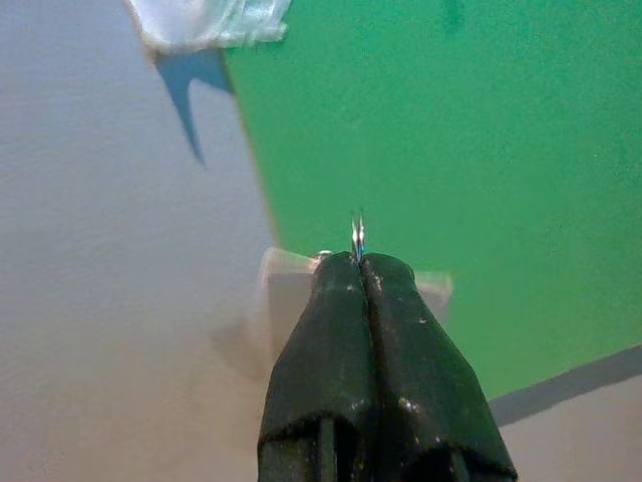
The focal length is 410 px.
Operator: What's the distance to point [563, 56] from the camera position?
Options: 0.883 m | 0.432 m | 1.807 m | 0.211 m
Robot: 0.211 m
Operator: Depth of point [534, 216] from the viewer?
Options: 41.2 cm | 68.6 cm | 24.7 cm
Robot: 24.7 cm
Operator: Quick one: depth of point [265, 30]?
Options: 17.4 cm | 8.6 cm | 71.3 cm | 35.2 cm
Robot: 17.4 cm
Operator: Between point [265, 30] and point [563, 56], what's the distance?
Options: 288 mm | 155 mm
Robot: 155 mm
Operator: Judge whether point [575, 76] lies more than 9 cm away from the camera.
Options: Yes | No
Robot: Yes
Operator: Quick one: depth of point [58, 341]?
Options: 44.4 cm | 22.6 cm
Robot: 22.6 cm
